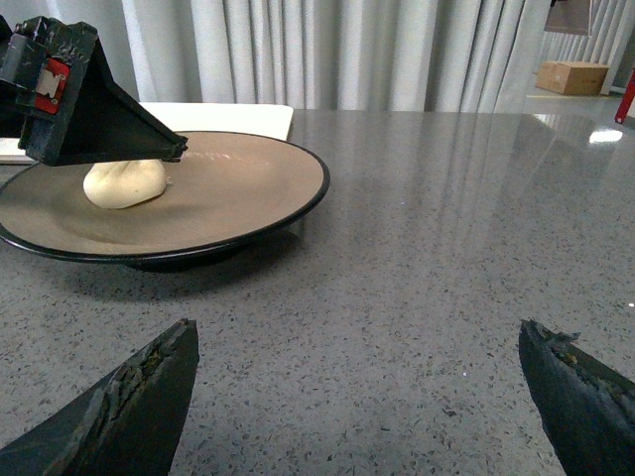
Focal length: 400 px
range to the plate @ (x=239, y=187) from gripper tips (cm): 25
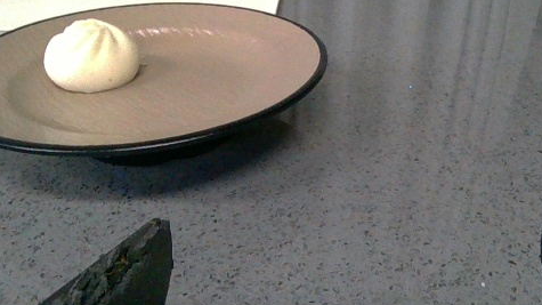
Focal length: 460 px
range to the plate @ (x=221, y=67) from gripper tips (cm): 25
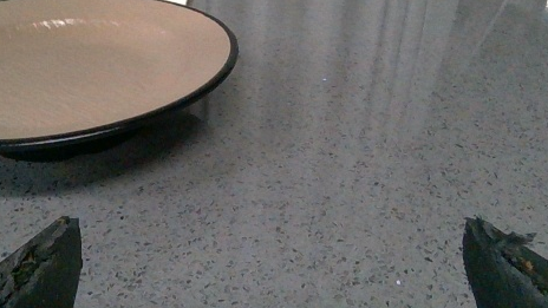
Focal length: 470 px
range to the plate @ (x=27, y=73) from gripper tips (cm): 26
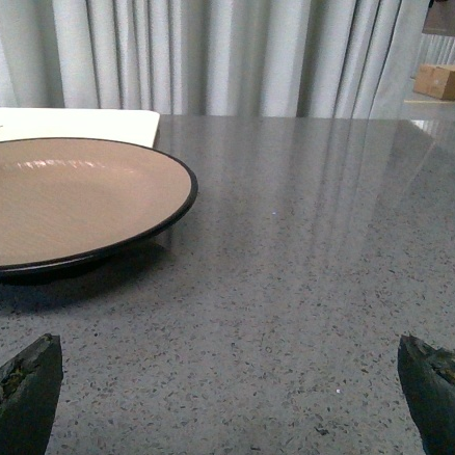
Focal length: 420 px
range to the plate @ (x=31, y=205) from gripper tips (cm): 26
